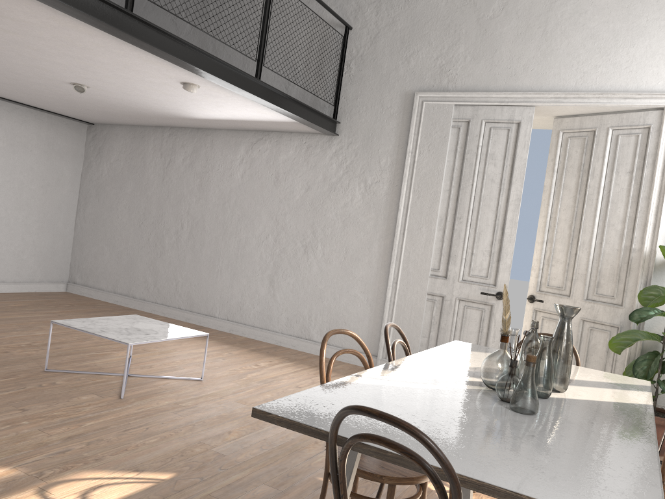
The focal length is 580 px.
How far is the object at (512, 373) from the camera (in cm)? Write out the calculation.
Edge pixels: (527, 332), (498, 397)
Real size ~ 27.6 cm
Size in the image = sqrt((527 - 498)**2 + (397 - 332)**2) = 71 px
Distance from the camera = focal length * real size / size in the image = 580 * 27.6 / 71 = 225.5 cm
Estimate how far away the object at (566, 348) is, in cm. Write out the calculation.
Edge pixels: (567, 305), (557, 391)
Real size ~ 39.0 cm
Size in the image = sqrt((567 - 557)**2 + (391 - 305)**2) = 87 px
Distance from the camera = focal length * real size / size in the image = 580 * 39.0 / 87 = 260.0 cm
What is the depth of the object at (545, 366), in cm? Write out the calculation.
Edge pixels: (544, 334), (544, 398)
Real size ~ 27.2 cm
Size in the image = 398 - 334 = 64 px
Distance from the camera = focal length * real size / size in the image = 580 * 27.2 / 64 = 246.5 cm
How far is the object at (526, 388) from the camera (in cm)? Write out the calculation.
Edge pixels: (529, 354), (522, 413)
Real size ~ 22.3 cm
Size in the image = sqrt((529 - 522)**2 + (413 - 354)**2) = 59 px
Distance from the camera = focal length * real size / size in the image = 580 * 22.3 / 59 = 219.2 cm
